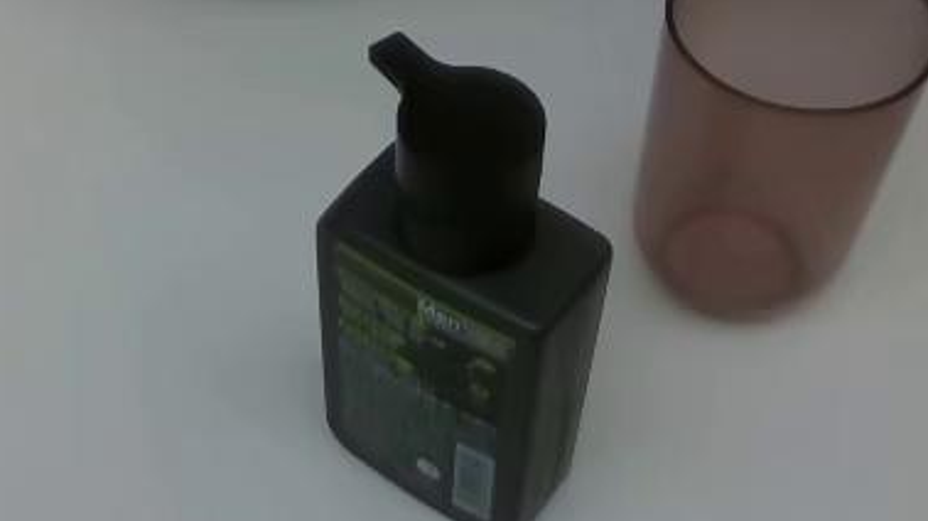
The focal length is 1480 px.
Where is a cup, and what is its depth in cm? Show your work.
Pixel: (781, 124)
Edge pixels: (656, 71), (883, 176)
Size in the image = sqrt((883 - 656)^2 + (176 - 71)^2) = 250 px
Actual size: about 6.5 cm
Depth = focal length * actual size / size in the image = 1480 * 6.5 / 250 = 38.5 cm
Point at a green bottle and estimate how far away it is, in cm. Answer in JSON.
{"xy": [462, 330], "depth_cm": 33.0}
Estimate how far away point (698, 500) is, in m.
0.41
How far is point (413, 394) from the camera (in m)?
0.36
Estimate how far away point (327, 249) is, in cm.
34.4
